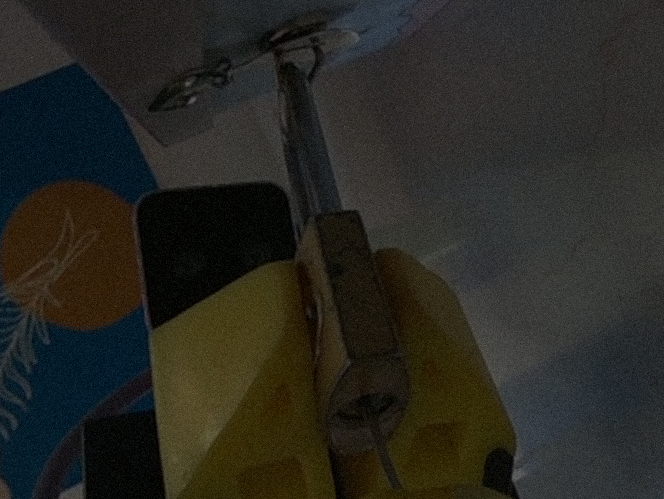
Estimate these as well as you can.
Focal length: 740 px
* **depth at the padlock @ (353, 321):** 10.6 cm
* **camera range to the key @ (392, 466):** 12.3 cm
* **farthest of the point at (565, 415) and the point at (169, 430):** The point at (565, 415)
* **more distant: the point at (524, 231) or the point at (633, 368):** The point at (524, 231)
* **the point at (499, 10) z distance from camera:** 15.1 cm
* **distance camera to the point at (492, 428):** 12.7 cm
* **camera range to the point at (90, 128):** 83.0 cm
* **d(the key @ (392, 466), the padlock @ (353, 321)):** 3.2 cm
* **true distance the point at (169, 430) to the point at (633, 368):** 10.5 cm
